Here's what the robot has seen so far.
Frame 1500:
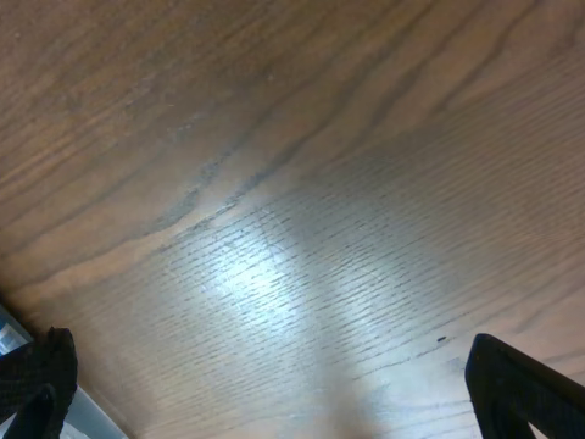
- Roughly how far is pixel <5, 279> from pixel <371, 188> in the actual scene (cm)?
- 24.6cm
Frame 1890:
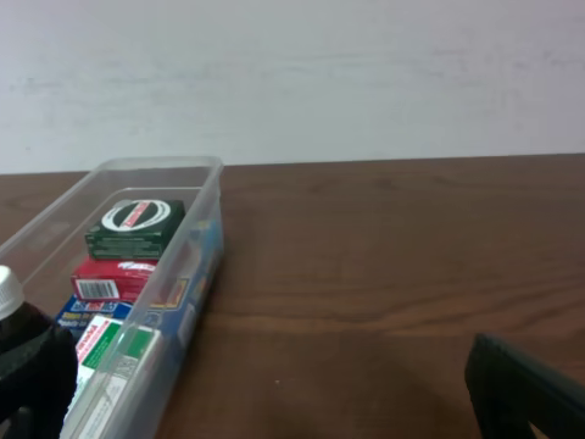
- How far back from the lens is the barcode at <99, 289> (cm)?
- 29.9cm
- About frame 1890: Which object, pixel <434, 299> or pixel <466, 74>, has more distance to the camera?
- Pixel <466, 74>
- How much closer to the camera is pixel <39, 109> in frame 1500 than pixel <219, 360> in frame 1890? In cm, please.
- 9.2cm
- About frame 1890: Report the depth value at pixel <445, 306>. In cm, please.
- 33.9cm
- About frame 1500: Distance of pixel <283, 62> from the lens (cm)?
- 20.6cm
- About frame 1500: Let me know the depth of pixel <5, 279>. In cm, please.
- 25.3cm
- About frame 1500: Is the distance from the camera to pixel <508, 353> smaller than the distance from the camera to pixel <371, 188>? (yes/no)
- Yes
